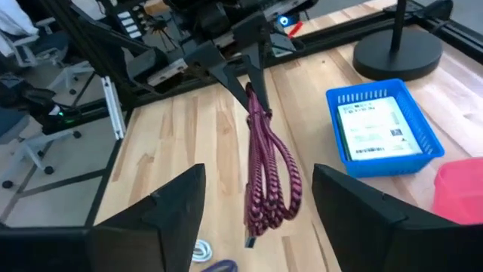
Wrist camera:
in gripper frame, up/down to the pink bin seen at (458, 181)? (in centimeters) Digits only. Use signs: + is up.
-9.1
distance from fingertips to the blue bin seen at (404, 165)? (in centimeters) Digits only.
28.2
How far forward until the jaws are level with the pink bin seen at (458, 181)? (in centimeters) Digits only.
14.5
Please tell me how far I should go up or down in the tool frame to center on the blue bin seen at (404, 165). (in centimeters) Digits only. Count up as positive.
-8.8
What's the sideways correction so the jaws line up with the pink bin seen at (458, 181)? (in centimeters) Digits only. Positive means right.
+23.7
